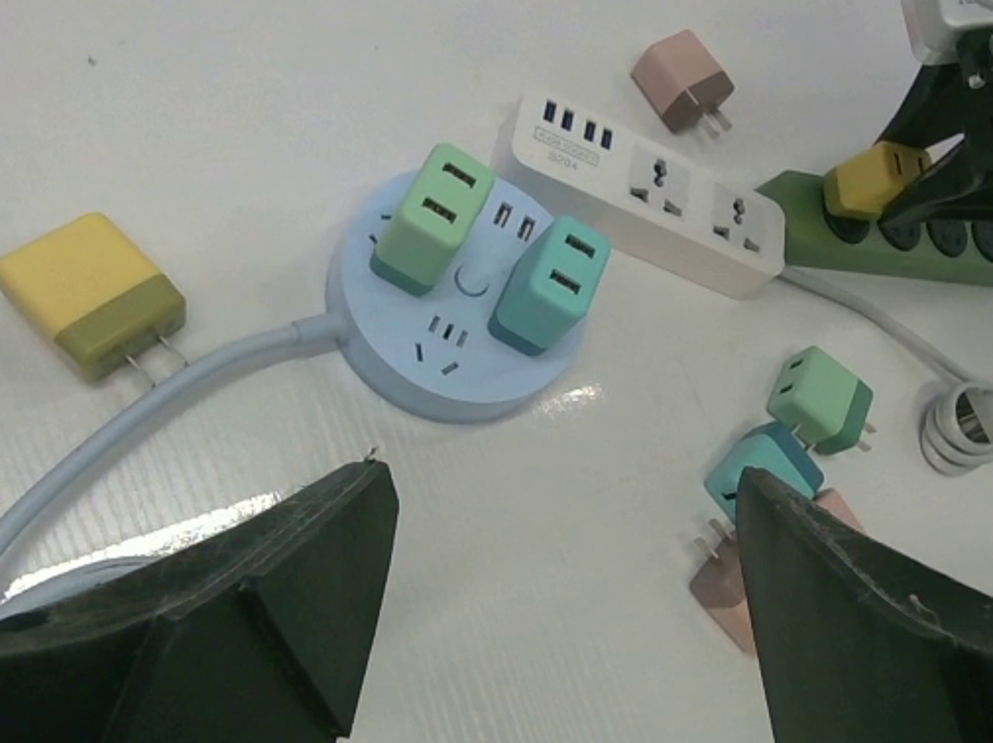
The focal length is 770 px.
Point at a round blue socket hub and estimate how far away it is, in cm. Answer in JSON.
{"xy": [425, 350], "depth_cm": 30.2}
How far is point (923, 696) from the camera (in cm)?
6.4
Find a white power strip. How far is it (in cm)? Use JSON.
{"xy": [665, 209], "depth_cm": 38.7}
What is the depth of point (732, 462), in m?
0.370
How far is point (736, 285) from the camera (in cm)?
41.2
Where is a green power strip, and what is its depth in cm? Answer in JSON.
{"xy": [958, 252], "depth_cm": 48.7}
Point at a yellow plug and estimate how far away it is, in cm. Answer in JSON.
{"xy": [79, 282], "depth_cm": 25.3}
